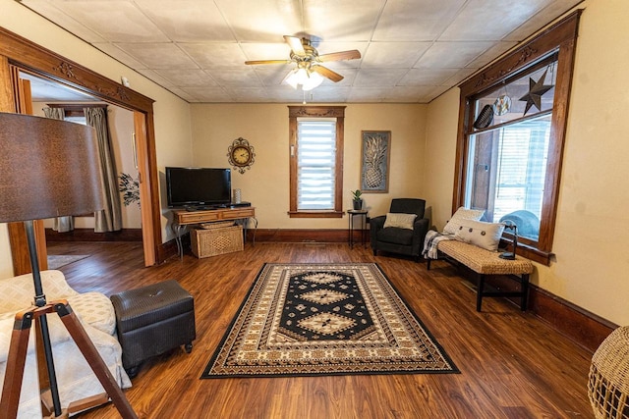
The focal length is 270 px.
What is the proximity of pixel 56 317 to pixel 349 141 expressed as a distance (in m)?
4.50

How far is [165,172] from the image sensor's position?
4.05 m

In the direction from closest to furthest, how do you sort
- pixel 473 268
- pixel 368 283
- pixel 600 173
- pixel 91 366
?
pixel 91 366 → pixel 600 173 → pixel 473 268 → pixel 368 283

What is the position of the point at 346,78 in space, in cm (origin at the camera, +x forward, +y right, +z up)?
(360, 43, 178)

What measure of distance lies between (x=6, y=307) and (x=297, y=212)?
3.90 metres

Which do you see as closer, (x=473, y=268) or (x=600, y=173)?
(x=600, y=173)

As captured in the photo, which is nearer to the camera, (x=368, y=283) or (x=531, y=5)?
(x=531, y=5)

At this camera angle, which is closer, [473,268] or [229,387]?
[229,387]

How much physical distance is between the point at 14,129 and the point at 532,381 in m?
2.80

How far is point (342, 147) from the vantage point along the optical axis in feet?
16.4

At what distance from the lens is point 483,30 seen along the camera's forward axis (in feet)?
8.00

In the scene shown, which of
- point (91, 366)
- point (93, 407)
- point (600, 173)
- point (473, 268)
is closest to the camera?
point (91, 366)

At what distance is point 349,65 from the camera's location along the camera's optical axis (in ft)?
10.4

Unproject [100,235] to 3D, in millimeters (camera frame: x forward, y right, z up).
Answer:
(5215, -4189, -501)

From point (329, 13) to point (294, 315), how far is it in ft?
8.62

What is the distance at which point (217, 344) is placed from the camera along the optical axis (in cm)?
206

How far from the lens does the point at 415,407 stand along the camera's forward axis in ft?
4.92

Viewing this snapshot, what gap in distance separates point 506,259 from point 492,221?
2.93 ft

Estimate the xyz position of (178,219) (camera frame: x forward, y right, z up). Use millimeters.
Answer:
(4031, -2062, -149)

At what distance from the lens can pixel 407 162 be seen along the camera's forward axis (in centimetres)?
502

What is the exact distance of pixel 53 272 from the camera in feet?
6.11

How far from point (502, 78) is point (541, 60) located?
48 cm

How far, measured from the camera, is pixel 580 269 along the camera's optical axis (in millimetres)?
2076
